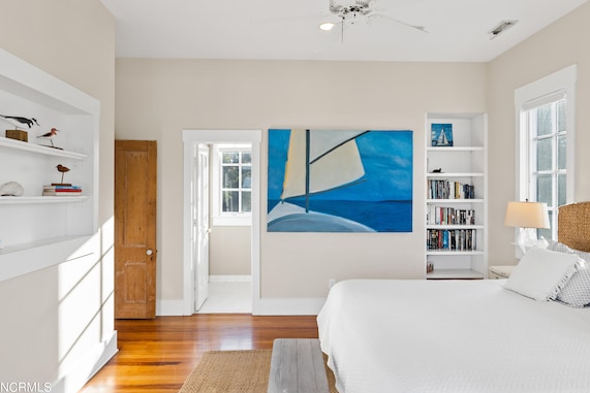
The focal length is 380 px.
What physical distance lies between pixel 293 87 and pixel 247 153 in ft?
6.08

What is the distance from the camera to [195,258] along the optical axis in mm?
4365

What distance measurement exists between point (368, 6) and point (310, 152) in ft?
6.87

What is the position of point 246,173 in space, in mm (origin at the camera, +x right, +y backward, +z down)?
(-746, -5885, -351)

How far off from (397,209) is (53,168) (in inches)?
129

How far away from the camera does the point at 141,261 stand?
13.4 ft

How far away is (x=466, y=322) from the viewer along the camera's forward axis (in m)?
2.11

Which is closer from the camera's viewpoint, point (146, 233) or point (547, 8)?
point (547, 8)

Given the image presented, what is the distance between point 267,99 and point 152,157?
1.39m

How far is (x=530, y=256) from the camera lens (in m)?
2.82

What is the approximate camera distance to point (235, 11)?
121 inches

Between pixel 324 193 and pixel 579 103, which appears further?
pixel 324 193

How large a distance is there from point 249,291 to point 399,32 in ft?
12.6

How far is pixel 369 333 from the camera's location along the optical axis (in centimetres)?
201

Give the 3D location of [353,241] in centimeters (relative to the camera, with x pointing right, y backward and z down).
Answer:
(66, -432, 51)

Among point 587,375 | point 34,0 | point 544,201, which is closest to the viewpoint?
point 587,375

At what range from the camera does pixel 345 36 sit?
3.59 m

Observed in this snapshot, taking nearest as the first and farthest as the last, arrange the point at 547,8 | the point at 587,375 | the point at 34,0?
the point at 587,375 < the point at 34,0 < the point at 547,8

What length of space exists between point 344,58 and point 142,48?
83.9 inches

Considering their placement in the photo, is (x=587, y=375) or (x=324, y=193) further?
(x=324, y=193)

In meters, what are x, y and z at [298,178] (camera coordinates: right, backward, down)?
(0.03, -4.23, -0.19)

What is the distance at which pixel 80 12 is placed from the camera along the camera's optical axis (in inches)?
104

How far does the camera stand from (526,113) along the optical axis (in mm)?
3787
